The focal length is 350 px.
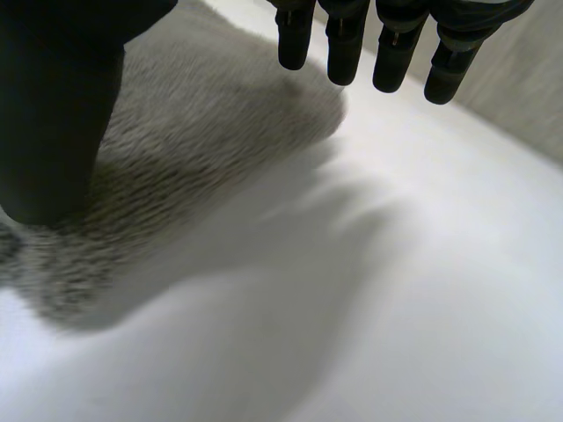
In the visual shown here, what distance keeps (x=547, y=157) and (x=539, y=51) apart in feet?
0.49

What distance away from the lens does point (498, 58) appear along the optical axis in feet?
1.70

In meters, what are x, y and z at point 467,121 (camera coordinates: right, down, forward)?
(0.282, -0.129, 0.514)

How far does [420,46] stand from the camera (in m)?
0.59

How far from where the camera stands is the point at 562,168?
0.49 m

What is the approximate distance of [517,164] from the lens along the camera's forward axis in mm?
427

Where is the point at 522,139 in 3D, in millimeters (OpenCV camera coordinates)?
(369, -104, 518)

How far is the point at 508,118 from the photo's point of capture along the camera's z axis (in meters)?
0.53

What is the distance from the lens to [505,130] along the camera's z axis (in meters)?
0.53

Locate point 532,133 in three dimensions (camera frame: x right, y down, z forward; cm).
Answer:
(37.6, -11.1, 50.7)

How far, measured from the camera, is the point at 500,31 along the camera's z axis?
508mm

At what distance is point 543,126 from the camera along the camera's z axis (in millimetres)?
497

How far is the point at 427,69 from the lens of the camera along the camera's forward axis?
59.5cm
